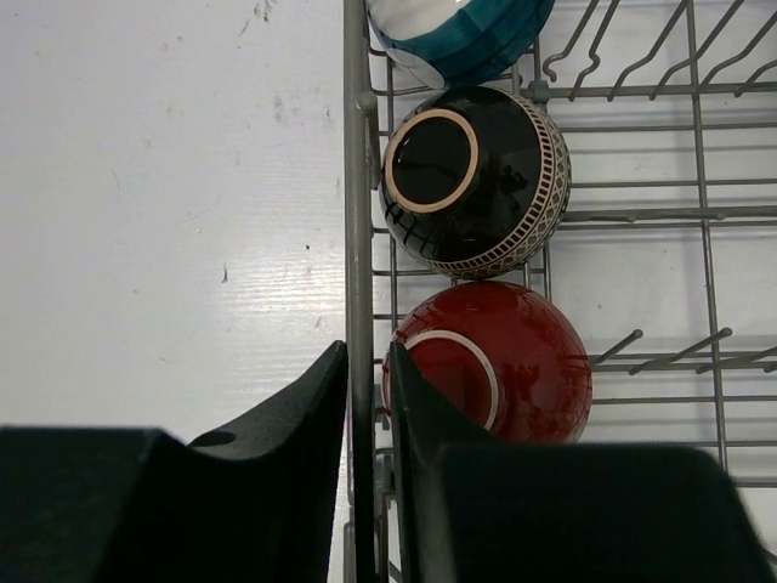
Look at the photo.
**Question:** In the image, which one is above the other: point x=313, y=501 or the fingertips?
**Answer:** The fingertips.

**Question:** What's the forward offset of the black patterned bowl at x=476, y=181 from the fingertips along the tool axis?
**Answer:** 11 centimetres.

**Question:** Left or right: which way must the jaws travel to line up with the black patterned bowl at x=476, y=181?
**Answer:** Right.

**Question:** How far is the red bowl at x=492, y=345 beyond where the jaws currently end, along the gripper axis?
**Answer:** 5 centimetres.

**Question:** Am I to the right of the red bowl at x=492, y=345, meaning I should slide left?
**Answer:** No.

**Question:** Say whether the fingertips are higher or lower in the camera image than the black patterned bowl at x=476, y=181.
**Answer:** Lower.

